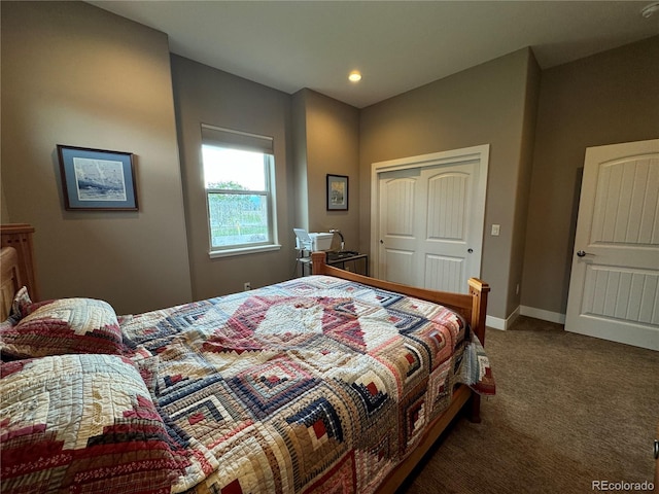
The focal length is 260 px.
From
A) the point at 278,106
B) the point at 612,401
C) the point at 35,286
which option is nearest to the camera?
the point at 35,286

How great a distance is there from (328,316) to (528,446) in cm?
134

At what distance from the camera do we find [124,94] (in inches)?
86.0

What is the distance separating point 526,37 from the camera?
239cm

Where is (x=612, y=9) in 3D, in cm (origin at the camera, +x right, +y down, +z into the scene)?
(219, -184, 204)

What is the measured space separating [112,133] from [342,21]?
6.92 ft

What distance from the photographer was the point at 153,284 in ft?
8.03

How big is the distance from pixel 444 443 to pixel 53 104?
3481 mm

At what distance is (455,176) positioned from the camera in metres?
3.21

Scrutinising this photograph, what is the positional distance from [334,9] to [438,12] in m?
0.83

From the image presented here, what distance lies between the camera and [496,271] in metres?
2.90

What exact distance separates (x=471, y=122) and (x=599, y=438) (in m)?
2.88

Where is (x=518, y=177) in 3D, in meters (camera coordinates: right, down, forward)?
(1.94, -0.71, 2.70)

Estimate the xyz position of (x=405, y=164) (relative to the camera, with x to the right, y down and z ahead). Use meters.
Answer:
(1.03, -1.13, 3.57)

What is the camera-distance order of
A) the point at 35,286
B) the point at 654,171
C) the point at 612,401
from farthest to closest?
the point at 654,171, the point at 612,401, the point at 35,286

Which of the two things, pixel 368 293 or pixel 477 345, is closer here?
pixel 477 345

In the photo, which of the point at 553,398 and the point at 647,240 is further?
the point at 647,240

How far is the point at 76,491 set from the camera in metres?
0.50

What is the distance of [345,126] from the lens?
387 centimetres

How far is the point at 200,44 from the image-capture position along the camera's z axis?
2.49m

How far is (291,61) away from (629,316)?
13.7 ft

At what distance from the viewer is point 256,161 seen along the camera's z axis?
134 inches
